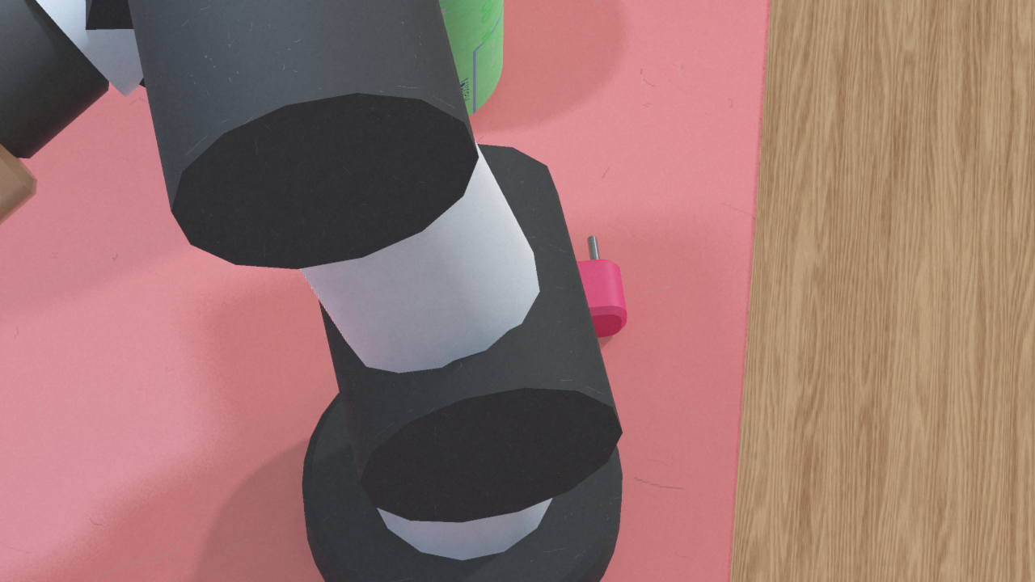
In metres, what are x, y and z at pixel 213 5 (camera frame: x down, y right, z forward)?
(-0.091, -0.097, 1.134)

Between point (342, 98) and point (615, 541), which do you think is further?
point (615, 541)

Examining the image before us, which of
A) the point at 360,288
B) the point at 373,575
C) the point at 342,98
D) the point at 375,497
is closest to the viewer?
the point at 342,98

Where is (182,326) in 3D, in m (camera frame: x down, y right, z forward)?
(0.015, -0.146, 1.542)

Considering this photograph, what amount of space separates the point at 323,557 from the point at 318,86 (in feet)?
1.264

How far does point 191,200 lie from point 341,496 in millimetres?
342

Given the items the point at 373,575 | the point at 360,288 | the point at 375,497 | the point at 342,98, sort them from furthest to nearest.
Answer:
the point at 373,575 → the point at 375,497 → the point at 360,288 → the point at 342,98

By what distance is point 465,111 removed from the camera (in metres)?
1.156

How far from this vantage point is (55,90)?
1248 millimetres

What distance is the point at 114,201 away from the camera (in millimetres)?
1575

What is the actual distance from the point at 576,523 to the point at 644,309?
0.131 metres

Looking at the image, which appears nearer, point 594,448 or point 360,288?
point 360,288

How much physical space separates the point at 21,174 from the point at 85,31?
0.196 feet

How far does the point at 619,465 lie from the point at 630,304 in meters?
0.102

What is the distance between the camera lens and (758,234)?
2618mm

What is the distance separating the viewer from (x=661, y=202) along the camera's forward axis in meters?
1.577

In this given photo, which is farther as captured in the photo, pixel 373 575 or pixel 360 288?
pixel 373 575

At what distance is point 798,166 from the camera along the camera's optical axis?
104.26 inches

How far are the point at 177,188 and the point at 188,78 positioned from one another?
35 mm

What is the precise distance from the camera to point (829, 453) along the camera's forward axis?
8.282 feet

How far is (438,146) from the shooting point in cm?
114.7

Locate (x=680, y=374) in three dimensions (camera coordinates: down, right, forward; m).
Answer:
(0.036, 0.070, 1.533)

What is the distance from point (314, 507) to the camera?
1.459m
